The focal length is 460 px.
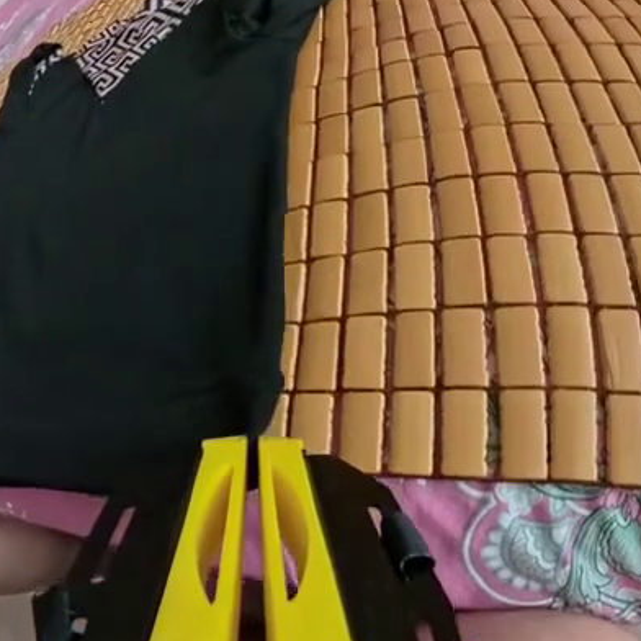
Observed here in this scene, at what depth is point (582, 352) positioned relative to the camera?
0.218 metres

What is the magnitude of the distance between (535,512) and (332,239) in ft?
0.652

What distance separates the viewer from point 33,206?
0.448 meters

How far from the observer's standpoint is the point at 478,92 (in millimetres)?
313

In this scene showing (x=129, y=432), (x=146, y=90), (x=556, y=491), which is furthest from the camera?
(x=146, y=90)

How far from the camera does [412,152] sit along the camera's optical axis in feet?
1.007

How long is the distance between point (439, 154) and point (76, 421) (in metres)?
0.311

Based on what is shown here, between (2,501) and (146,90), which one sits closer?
(2,501)

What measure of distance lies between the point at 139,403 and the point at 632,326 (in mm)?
297

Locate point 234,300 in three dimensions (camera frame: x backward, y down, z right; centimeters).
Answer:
(-29.9, -1.4, -5.6)

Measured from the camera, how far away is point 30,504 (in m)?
0.333

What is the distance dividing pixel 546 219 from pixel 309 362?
0.163 meters

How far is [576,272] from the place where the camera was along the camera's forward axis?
0.237 m

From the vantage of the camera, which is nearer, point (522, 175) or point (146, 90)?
point (522, 175)

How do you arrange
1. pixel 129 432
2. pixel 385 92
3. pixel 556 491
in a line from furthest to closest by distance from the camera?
1. pixel 385 92
2. pixel 129 432
3. pixel 556 491

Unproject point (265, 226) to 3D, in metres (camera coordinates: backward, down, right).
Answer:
(-0.318, -0.066, -0.036)

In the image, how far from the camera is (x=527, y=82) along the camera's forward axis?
0.998 feet

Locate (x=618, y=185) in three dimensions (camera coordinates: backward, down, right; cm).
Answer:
(-25.1, -9.0, 18.1)

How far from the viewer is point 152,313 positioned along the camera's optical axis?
316 mm

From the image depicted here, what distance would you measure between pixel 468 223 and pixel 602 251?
7.8 cm

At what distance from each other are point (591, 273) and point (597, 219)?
1.48 inches

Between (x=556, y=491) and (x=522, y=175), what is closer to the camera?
(x=556, y=491)

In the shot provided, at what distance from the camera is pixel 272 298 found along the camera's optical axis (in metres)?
0.284
